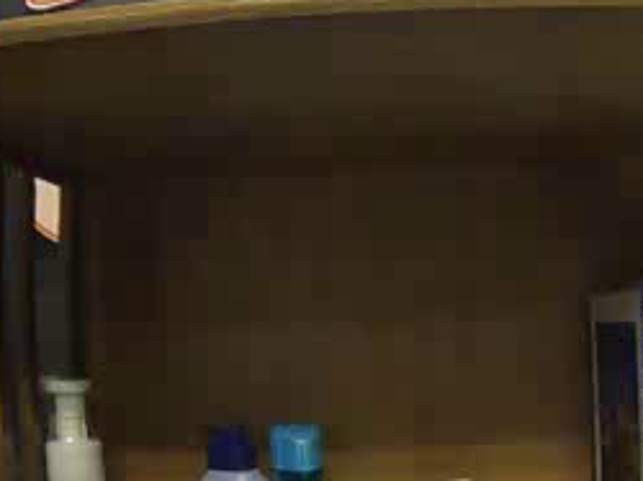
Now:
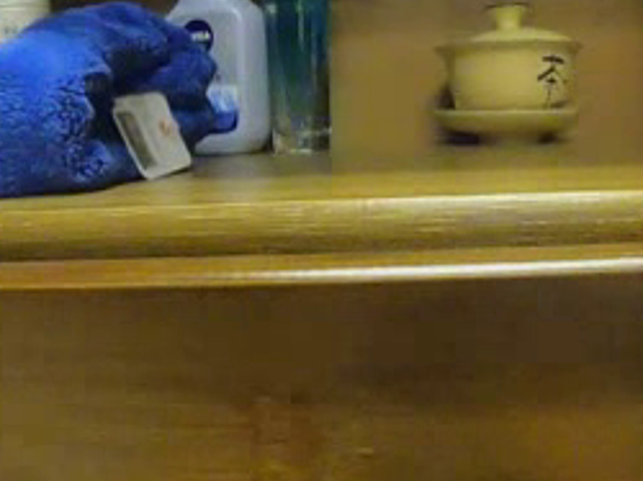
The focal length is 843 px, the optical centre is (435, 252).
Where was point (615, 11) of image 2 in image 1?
[550, 457]
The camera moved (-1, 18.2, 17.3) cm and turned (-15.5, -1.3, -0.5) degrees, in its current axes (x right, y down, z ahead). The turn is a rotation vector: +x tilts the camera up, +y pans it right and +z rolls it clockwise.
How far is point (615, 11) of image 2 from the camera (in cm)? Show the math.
Match in image 1: (550, 457)
Lens distortion: too large to triangulate
Estimated depth ≈ 51.7 cm
